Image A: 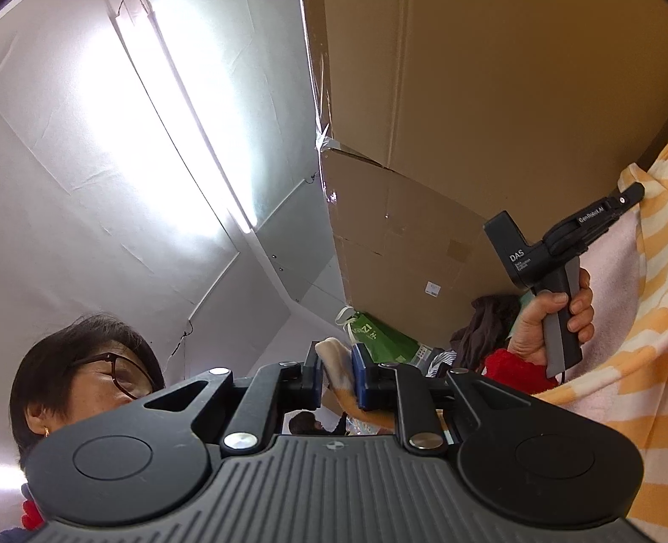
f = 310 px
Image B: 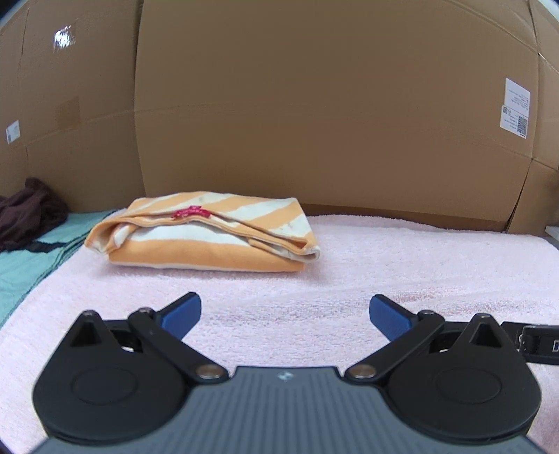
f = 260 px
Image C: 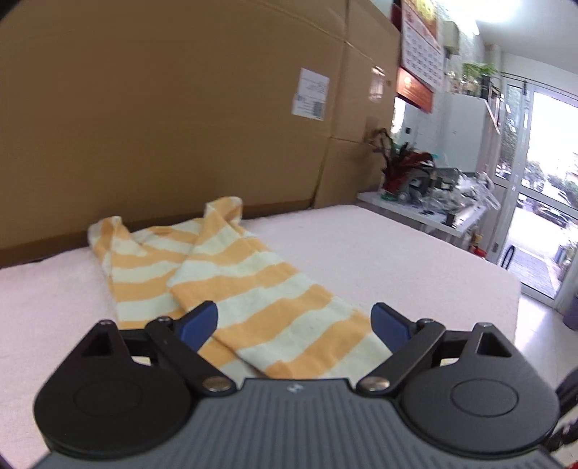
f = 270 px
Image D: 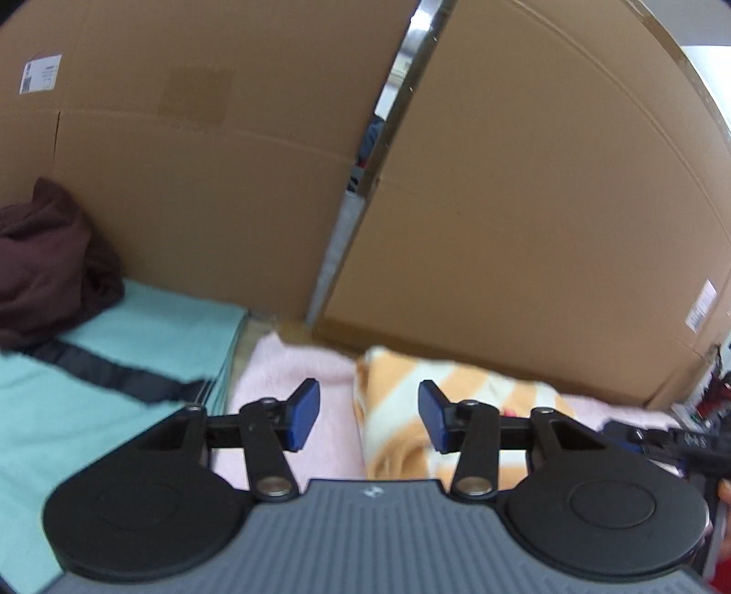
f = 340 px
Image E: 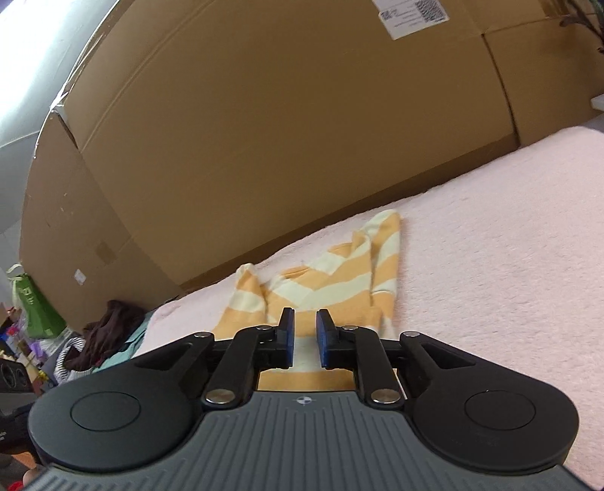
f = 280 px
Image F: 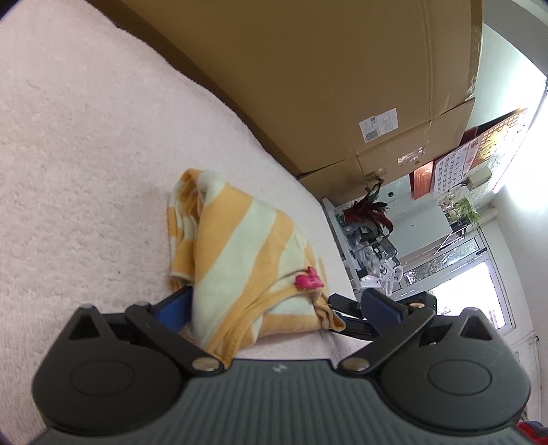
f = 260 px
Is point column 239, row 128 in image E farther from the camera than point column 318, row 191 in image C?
no
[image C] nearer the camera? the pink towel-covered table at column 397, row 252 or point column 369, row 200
pink towel-covered table at column 397, row 252
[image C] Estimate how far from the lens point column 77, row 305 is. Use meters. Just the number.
0.19
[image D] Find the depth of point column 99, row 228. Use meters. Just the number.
0.24
